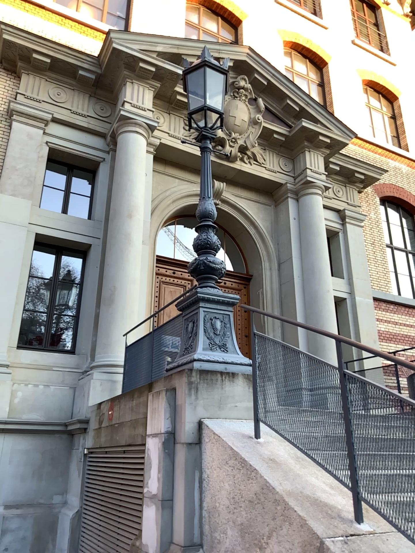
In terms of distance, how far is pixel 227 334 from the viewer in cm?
416

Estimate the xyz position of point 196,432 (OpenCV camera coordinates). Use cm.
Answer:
(-8, 123, 348)

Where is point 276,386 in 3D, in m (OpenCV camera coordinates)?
(0.50, 0.83, 3.28)

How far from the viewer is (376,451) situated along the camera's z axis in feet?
7.58

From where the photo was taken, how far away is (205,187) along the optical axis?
15.4ft

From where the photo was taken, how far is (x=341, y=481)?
2547 millimetres

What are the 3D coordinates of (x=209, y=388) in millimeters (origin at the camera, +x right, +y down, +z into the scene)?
(24, 954, 3701)

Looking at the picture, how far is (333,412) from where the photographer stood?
2.70 metres

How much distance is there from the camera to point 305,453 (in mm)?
2924

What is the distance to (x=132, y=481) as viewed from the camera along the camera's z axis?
13.4 feet

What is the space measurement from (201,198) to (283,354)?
205cm

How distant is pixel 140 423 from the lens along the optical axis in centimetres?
402

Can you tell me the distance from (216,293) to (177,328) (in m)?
0.52

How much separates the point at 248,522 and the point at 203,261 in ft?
7.90

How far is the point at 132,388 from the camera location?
471 centimetres

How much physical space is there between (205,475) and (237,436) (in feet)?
1.29

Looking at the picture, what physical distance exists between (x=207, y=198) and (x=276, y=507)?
9.92 feet
